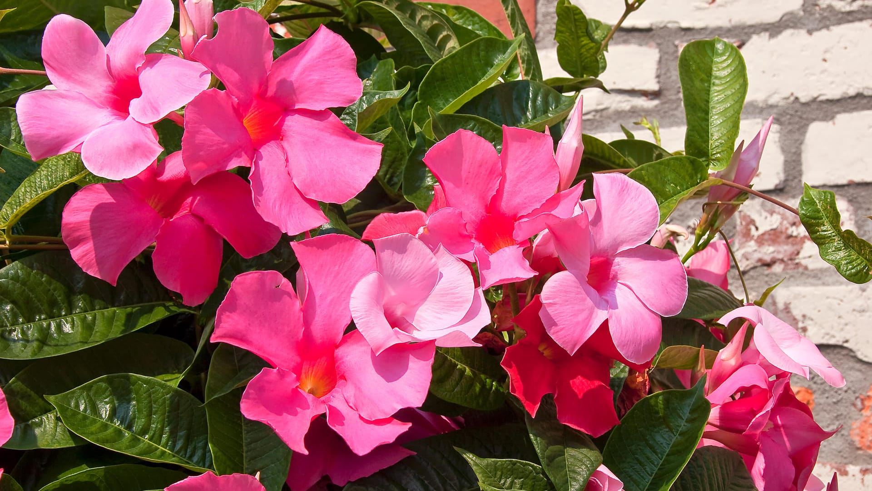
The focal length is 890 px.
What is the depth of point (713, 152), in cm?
45.7
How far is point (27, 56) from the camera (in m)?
0.46
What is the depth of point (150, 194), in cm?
34.6
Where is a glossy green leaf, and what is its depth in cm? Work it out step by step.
Pixel: (139, 418)
Edge pixels: (48, 396), (207, 441)
Span in pixels = √((207 − 48)² + (441 − 396)²) = 165 px
Real span ≈ 6.5 cm
Distance = focal length × real span / span in pixels = 890 × 6.5 / 165 = 35.1 cm
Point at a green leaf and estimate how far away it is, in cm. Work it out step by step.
Pixel: (78, 373)
Edge pixels: (12, 415), (181, 342)
Span in pixels = √((181 − 12)² + (415 − 342)²) = 184 px
Real span ≈ 7.7 cm
Distance = focal length × real span / span in pixels = 890 × 7.7 / 184 = 37.2 cm
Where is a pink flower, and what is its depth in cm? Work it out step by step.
Pixel: (279, 121)
Edge pixels: (218, 14), (326, 220)
Span in pixels = √((326 − 218)² + (220 − 14)²) = 233 px
Real span ≈ 8.8 cm
Distance = focal length × real span / span in pixels = 890 × 8.8 / 233 = 33.6 cm
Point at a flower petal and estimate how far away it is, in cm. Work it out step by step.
Pixel: (107, 228)
Edge pixels: (71, 254), (146, 202)
Span in pixels = √((146 − 71)² + (254 − 202)²) = 91 px
Real span ≈ 3.4 cm
Distance = focal length × real span / span in pixels = 890 × 3.4 / 91 = 33.3 cm
